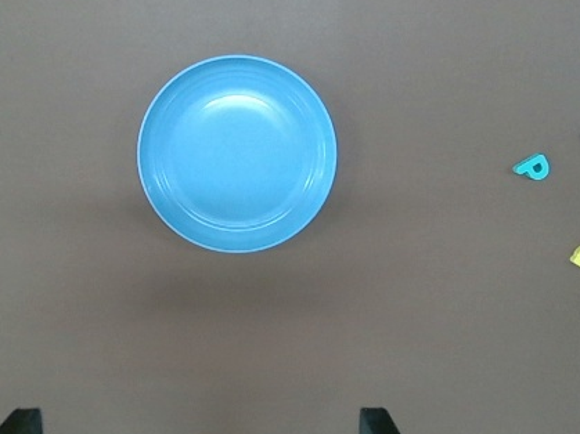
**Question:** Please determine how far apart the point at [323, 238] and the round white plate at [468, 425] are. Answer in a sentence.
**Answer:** I'd need a view that shows the round white plate, and this one doesn't.

